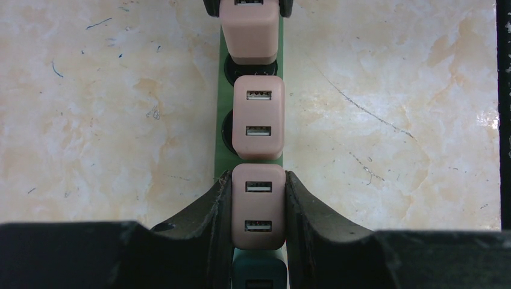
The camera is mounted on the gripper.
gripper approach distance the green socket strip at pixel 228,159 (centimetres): 1.9
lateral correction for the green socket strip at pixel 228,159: left
